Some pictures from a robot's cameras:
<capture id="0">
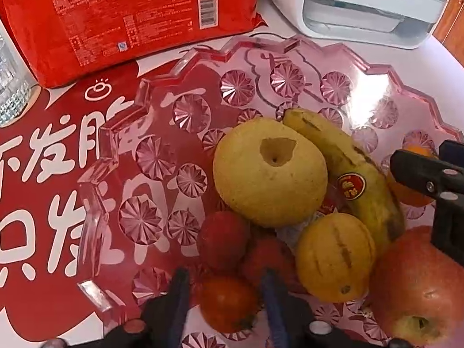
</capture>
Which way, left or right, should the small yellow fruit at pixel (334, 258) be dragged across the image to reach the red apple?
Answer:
right
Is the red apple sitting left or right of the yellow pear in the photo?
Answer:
right
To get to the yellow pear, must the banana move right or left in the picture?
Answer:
left
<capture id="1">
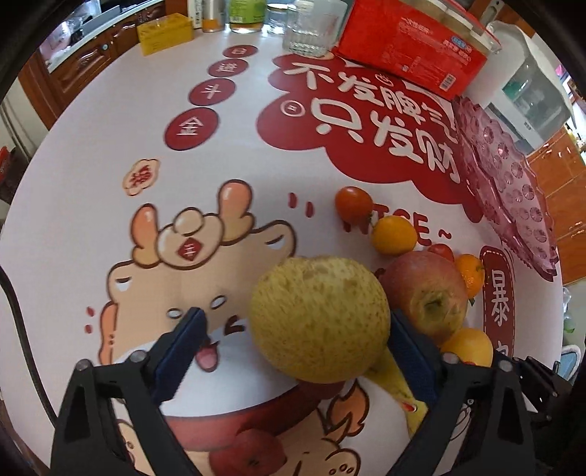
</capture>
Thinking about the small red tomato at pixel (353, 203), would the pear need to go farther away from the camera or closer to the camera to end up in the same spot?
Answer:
farther
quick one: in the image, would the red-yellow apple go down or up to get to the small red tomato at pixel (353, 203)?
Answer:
up
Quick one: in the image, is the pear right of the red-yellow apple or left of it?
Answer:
left
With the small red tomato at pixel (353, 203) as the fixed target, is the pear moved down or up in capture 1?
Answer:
up
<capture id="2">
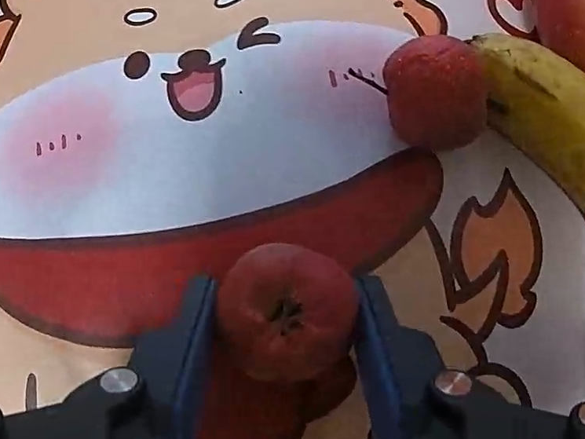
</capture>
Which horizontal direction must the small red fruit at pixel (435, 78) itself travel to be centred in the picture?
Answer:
left
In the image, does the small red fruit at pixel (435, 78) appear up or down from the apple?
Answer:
up
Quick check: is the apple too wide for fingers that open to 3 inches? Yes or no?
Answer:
no
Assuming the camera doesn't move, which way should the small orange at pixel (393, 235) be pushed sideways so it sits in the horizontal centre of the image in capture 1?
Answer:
left
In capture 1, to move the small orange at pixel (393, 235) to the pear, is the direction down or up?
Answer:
down
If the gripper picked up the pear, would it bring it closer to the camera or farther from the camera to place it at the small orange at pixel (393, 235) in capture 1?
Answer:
farther
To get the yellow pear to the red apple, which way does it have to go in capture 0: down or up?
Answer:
down
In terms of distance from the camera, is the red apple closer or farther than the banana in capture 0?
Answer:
closer
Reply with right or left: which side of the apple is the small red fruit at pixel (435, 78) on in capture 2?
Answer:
right
